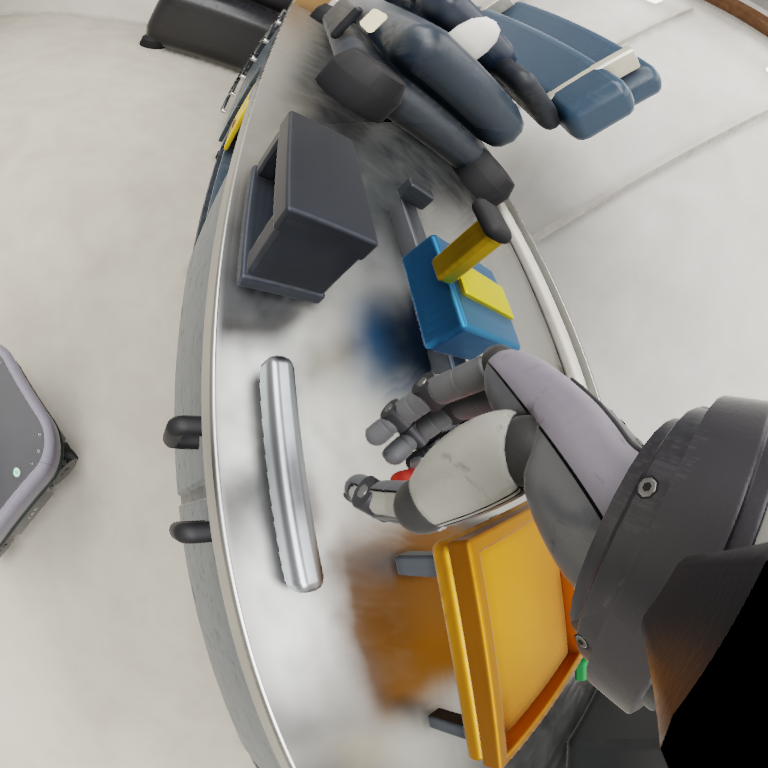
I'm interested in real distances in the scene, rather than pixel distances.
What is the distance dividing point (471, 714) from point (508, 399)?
0.21 meters

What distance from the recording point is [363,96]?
459mm

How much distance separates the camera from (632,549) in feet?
0.11

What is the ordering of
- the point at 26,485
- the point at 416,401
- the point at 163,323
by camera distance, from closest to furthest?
1. the point at 416,401
2. the point at 26,485
3. the point at 163,323

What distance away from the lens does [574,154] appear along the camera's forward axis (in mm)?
1306

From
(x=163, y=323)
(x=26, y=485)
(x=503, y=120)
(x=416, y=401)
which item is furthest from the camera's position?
(x=163, y=323)

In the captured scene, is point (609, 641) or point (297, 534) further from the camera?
point (297, 534)

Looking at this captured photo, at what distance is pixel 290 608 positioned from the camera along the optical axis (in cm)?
15.6

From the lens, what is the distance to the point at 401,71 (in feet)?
1.69

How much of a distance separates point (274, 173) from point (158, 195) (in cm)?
139.5

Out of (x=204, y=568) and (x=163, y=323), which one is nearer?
(x=204, y=568)

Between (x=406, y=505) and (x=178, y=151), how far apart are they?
2.00 meters

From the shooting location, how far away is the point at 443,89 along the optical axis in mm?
540

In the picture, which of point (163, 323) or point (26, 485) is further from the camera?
point (163, 323)

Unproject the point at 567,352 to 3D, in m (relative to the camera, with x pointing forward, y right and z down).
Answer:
(0.669, 0.412, -0.071)

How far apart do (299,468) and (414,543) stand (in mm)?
118

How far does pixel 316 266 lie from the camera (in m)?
0.21

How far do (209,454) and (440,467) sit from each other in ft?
0.47

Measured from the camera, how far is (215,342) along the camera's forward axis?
18.8 centimetres

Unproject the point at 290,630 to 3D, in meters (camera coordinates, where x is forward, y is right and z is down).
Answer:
(0.149, -0.053, 0.141)

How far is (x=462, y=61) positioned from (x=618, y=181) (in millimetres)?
1227

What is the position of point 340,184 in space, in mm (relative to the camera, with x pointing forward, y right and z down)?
(202, -30, -139)

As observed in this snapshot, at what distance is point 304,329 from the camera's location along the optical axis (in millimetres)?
239
